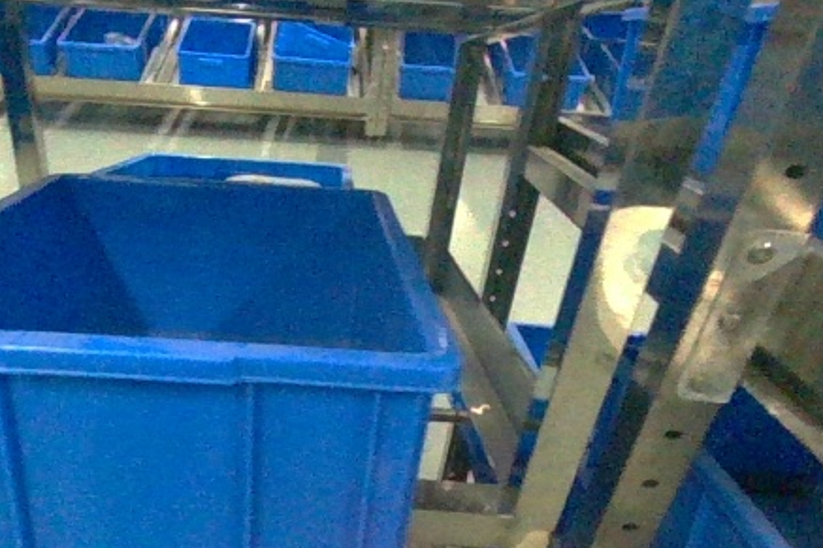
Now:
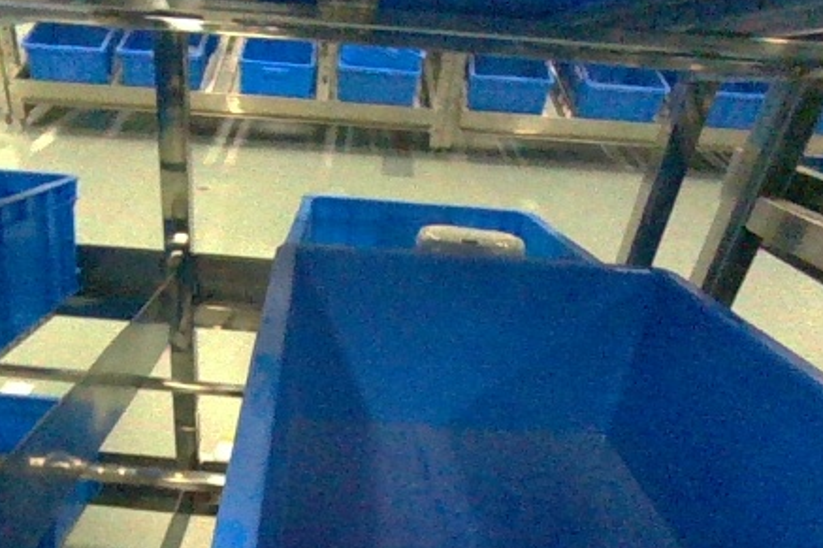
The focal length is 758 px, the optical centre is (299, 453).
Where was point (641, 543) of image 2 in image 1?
hidden
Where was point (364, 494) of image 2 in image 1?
hidden
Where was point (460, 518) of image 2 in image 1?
hidden
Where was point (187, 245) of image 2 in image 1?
hidden
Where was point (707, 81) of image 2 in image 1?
[476, 44]
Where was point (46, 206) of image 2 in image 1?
out of view
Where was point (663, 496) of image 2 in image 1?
hidden
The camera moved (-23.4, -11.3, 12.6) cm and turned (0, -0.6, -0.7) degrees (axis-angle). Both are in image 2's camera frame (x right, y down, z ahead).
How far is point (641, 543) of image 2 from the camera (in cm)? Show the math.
Match in image 1: hidden, so can't triangulate
Depth by eye ~ 60.0 cm
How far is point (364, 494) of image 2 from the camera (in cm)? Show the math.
Match in image 1: hidden, so can't triangulate
Depth by eye ~ 63.8 cm
